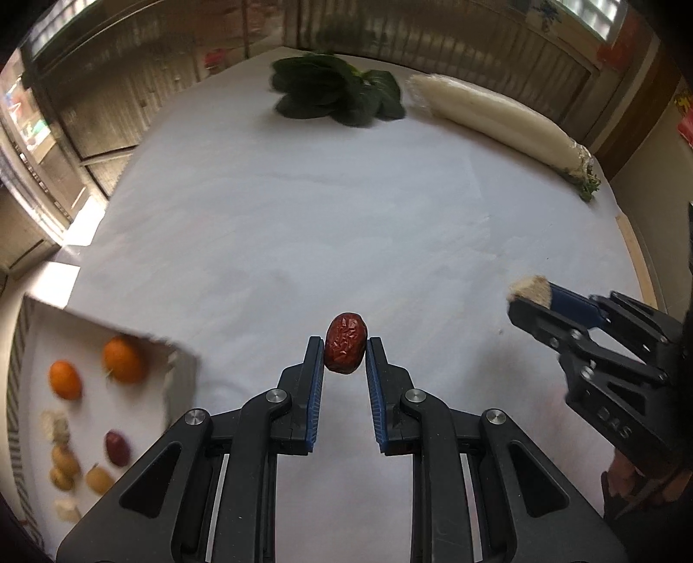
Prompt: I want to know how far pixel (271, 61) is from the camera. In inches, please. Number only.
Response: 12.8

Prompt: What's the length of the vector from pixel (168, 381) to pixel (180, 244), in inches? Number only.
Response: 4.7

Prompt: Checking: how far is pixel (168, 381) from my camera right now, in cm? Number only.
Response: 11.2

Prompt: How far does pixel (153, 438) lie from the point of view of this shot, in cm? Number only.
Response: 12.3

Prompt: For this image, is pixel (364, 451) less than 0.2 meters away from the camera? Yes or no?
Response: yes

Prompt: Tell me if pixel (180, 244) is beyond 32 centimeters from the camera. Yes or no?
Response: no

